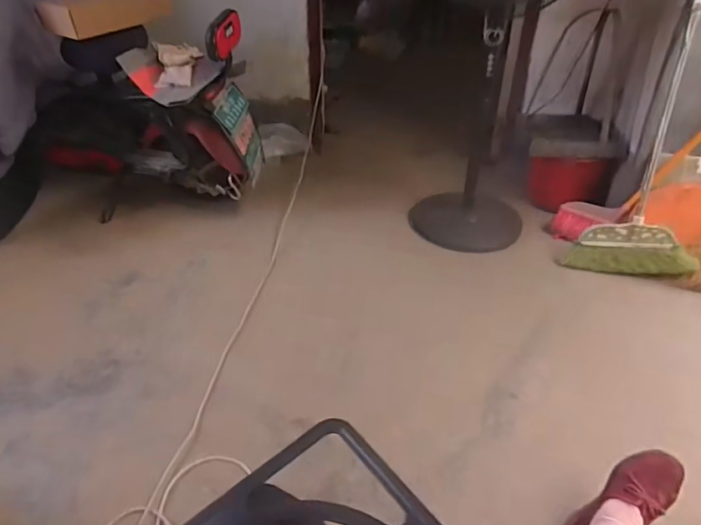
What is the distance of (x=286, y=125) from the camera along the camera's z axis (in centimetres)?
225.0

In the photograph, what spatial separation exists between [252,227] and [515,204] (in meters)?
0.98

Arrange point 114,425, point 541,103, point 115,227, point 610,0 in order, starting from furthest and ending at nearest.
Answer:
point 115,227
point 541,103
point 610,0
point 114,425

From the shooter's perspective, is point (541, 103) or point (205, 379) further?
point (541, 103)

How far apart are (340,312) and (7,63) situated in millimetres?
1536

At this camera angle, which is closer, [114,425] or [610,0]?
[114,425]

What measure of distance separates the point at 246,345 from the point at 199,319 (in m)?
0.21

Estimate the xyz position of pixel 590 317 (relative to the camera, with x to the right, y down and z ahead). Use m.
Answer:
(0.654, 0.146, 1.477)

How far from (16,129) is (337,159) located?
149.0cm

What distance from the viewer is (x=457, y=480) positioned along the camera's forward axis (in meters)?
1.09

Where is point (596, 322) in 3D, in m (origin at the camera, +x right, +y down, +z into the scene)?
(0.657, 0.157, 1.456)

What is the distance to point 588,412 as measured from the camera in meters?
1.21

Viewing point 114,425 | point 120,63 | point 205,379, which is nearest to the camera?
point 114,425

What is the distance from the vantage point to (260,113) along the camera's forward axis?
2.20 meters

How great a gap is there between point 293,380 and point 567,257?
1.00 m

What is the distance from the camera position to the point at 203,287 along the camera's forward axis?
5.324 feet

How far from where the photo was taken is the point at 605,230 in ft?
5.42

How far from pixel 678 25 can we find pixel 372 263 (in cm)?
109.8

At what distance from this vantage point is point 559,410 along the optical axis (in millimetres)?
1213

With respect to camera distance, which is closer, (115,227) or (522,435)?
(522,435)

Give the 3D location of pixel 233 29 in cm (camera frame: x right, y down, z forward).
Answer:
(-35.9, -71.7, 144.3)

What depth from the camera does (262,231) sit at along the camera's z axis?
1874 millimetres

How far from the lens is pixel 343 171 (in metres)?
2.43
